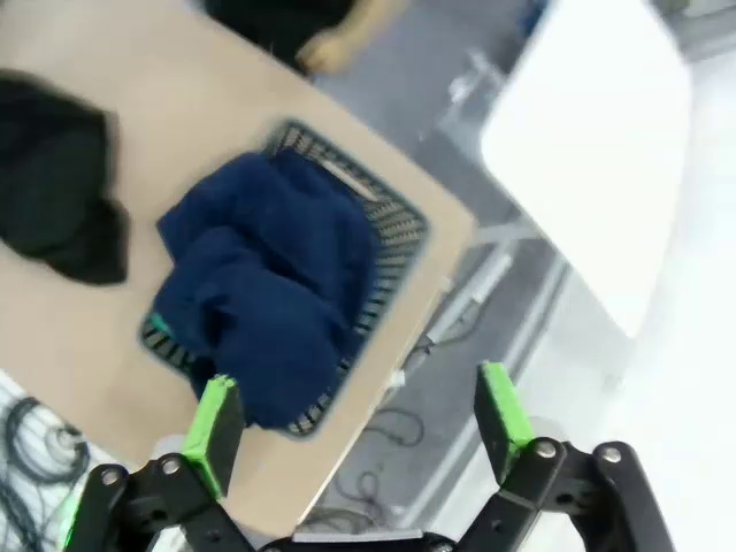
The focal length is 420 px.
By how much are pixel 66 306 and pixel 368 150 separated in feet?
1.560

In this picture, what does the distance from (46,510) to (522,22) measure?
9.143 feet

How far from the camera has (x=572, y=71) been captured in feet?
2.579

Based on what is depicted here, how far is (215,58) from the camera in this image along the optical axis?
0.511m

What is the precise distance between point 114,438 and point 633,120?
4.173 ft

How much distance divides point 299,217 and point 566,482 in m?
0.338

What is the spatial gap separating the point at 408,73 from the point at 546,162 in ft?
3.734

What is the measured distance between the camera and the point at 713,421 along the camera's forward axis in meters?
0.871

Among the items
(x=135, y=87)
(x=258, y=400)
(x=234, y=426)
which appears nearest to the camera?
(x=234, y=426)

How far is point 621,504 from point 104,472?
12.0 cm

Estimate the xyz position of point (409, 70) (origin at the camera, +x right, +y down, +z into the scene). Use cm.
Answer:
(18.5, -92.9, 164.2)

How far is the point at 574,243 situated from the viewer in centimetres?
76.4

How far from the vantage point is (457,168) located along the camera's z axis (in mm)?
1723

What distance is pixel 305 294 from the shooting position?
1.064ft

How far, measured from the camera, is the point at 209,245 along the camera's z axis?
330mm

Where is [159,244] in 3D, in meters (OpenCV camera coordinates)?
(-0.265, -0.053, 0.489)

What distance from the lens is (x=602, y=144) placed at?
2.662 ft

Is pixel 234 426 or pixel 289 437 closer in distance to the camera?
pixel 234 426

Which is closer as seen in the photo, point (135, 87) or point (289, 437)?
point (289, 437)

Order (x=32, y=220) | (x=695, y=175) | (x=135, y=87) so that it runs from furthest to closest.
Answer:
(x=695, y=175)
(x=135, y=87)
(x=32, y=220)

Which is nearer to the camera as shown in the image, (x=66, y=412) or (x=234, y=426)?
(x=234, y=426)

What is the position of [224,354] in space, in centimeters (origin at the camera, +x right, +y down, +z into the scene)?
(-10.7, 5.2, 30.2)

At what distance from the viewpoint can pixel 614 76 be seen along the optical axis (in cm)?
85.3
